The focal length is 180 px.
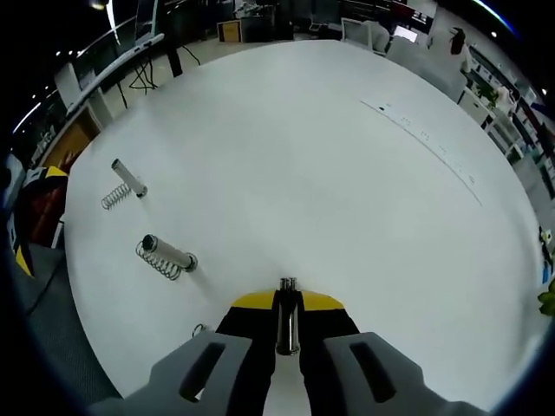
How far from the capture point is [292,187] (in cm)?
17.8

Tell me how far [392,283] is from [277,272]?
105 mm

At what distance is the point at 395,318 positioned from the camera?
0.121 meters

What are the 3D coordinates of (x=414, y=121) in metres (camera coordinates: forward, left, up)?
(0.258, -0.249, 0.173)

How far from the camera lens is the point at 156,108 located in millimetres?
264

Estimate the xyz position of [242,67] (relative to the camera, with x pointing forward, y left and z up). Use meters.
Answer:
(0.335, 0.104, 0.351)

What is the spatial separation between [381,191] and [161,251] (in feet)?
0.685

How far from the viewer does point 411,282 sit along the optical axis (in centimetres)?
13.6

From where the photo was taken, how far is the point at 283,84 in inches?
11.07

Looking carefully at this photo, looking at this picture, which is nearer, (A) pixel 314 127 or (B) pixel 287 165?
(B) pixel 287 165

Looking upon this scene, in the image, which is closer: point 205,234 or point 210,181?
point 205,234

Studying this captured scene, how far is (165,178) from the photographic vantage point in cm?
18.3

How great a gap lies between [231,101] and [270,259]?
0.829 ft

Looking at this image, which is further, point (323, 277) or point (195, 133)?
point (195, 133)

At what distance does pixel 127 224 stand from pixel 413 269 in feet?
1.021

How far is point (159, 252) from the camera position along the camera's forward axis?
9.6 centimetres

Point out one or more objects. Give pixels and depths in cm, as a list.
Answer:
- metal pin (286, 316): 11.6 cm

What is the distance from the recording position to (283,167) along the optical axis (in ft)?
0.620
